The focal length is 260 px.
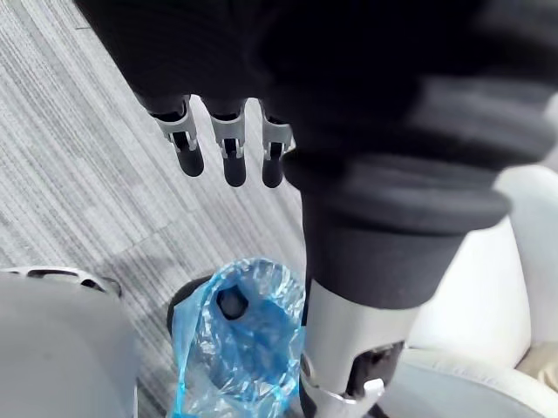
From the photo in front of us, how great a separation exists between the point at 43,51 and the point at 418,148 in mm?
724

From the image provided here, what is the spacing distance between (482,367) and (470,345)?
0.220 feet

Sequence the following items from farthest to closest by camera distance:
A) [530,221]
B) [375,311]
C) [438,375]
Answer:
[530,221]
[438,375]
[375,311]

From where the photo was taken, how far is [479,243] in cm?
60.6

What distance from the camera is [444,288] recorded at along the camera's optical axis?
0.54m

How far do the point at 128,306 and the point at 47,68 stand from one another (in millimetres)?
480

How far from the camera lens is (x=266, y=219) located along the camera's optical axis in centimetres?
71.8

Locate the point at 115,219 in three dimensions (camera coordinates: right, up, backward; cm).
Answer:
(-33.5, -0.7, -52.4)

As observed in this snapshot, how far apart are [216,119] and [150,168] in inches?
19.79

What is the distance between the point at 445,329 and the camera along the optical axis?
50.8cm

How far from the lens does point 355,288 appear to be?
2.37 inches

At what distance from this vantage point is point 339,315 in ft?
0.21

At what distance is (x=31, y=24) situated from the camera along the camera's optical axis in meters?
0.49

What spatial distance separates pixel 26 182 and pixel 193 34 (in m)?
0.58

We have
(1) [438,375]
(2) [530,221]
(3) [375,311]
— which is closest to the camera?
(3) [375,311]

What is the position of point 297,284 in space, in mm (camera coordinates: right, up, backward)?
(21, -112, -434)

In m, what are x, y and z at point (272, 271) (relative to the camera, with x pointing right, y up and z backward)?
(-0.021, -0.090, -0.433)

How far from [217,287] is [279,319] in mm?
149

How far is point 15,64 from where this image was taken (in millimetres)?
470

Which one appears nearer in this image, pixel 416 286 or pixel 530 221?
pixel 416 286

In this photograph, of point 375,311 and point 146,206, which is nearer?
point 375,311

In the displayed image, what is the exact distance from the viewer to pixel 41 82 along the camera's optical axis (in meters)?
0.49

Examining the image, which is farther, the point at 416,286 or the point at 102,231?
the point at 102,231
